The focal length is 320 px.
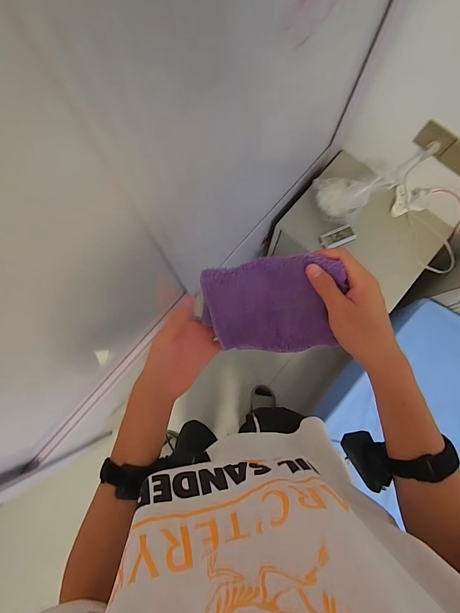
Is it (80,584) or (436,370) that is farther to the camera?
(436,370)

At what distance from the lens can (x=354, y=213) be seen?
106.1 cm

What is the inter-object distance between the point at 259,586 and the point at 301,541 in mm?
49

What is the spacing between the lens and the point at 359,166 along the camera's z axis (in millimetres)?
1154

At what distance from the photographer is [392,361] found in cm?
32.7

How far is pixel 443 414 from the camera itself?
40.94 inches

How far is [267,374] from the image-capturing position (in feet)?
4.63

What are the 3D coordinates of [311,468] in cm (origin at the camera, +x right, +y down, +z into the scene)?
(8.9, 17.8, 35.2)

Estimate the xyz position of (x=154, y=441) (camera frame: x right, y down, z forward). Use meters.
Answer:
(-0.093, 0.166, 0.395)

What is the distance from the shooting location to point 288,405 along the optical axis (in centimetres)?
136.8

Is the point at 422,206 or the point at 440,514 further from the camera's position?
the point at 422,206

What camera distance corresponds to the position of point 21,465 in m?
0.82

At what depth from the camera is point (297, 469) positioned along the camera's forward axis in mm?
347

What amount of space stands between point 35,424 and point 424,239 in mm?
1293

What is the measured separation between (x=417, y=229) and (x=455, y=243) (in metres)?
0.13

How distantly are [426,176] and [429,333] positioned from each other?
0.50 m

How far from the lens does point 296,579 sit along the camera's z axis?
225 millimetres

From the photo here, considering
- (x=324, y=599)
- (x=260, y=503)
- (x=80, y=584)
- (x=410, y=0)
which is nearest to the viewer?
(x=324, y=599)

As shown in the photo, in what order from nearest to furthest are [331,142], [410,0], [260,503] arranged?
[260,503]
[410,0]
[331,142]

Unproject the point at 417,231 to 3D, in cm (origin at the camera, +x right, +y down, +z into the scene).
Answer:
(62.5, -24.9, 107.2)

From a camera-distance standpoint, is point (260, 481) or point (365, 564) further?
point (260, 481)

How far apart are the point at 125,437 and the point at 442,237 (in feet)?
3.81

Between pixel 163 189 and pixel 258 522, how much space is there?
0.45 metres
